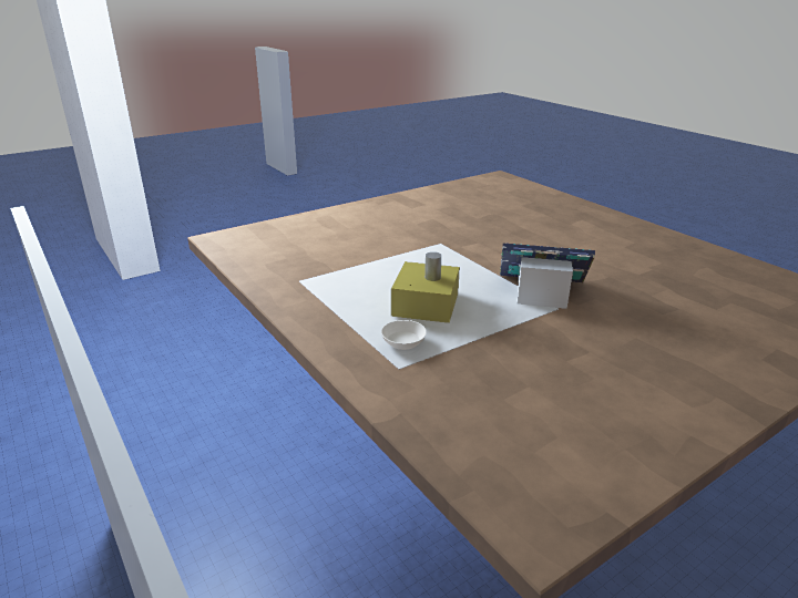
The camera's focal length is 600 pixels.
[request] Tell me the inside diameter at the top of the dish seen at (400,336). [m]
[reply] 0.065
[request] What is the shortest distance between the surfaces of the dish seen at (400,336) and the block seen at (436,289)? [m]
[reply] 0.037
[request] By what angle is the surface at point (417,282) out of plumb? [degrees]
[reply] 90
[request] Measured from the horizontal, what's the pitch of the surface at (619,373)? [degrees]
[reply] 0
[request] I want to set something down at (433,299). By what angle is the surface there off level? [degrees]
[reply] 89
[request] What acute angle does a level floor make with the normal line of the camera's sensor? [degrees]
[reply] 28
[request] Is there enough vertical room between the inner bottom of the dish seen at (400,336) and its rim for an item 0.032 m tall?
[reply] no
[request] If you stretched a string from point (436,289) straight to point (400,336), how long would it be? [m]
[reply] 0.097
